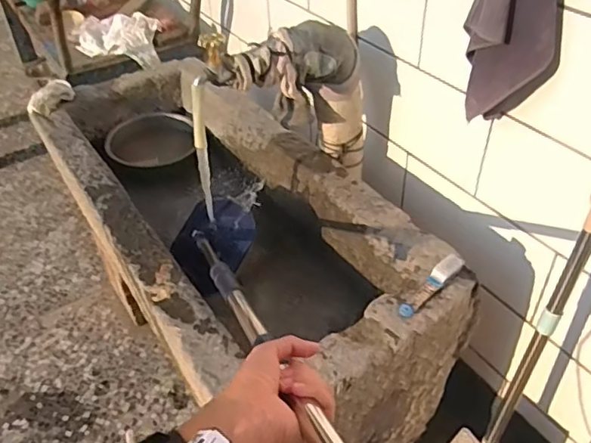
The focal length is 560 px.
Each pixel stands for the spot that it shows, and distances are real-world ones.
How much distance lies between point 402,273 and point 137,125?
3.068 ft

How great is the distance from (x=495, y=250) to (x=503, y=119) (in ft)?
0.957

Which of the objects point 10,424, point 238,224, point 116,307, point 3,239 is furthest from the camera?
point 3,239

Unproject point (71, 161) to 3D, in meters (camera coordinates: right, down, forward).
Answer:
(-0.520, -0.139, 1.290)

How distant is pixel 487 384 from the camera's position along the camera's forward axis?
4.409 ft

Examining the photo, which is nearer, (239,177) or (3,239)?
(239,177)

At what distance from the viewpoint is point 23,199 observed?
2.517 m

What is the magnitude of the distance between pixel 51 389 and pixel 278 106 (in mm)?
1140

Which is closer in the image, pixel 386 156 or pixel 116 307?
pixel 386 156

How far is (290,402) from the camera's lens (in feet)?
1.428

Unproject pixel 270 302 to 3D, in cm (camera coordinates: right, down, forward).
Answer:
(-5.3, 17.1, 116.8)

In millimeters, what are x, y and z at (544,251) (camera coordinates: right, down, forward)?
(465, 56, 1039)

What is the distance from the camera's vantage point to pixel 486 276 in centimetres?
120.5

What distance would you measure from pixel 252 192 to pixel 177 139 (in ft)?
1.832

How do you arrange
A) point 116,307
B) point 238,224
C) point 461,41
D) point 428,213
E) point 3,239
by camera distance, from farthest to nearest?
point 3,239 → point 116,307 → point 428,213 → point 238,224 → point 461,41

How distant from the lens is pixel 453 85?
107.6cm

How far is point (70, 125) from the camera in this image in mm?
1438

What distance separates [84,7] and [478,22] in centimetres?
171.1

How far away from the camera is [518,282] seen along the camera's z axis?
3.669 feet

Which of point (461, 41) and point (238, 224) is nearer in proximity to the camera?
point (461, 41)

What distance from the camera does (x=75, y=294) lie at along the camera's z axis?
1964 millimetres

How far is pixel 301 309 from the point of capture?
1161 mm

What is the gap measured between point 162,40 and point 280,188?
0.825 meters
